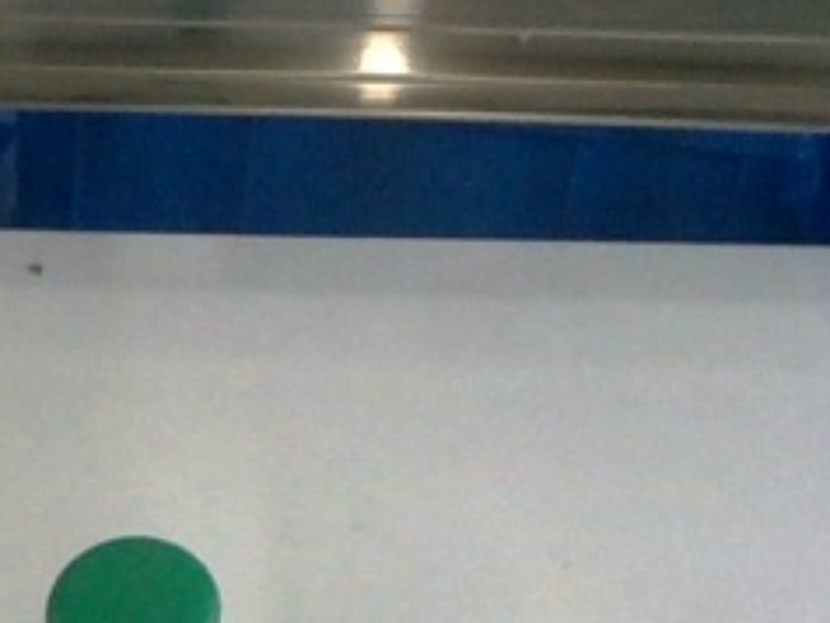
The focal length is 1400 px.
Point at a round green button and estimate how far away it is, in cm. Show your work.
Position in the image: (134, 614)
Endpoints: (47, 610), (218, 610)
Apparent size = 218 − 47 = 171 px
True size ≈ 3.7 cm
Distance from the camera = focal length × true size / apparent size = 1400 × 3.7 / 171 = 30.3 cm
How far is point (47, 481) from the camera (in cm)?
43.5
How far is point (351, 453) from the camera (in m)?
0.451
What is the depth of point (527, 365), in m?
0.492
